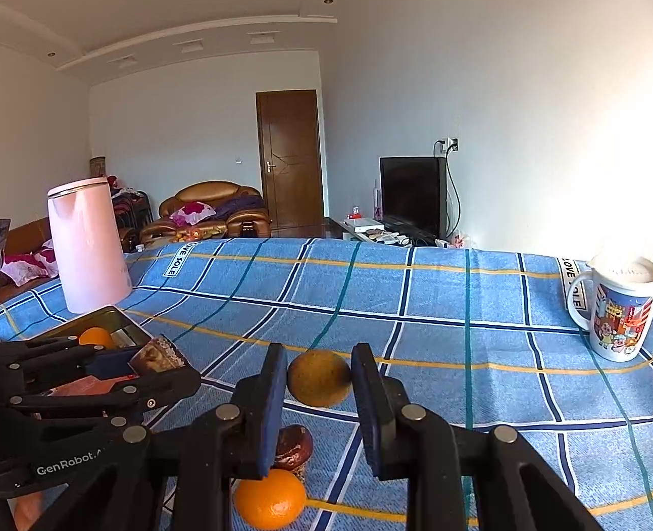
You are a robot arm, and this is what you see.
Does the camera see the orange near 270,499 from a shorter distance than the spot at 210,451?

No.

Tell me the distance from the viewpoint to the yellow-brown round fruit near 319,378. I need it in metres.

0.112 metres.

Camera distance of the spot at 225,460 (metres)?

0.061 metres.

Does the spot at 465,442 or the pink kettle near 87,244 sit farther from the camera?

The pink kettle near 87,244.

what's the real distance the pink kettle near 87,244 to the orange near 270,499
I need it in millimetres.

466 millimetres.

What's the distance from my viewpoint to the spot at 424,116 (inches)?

69.2 inches.

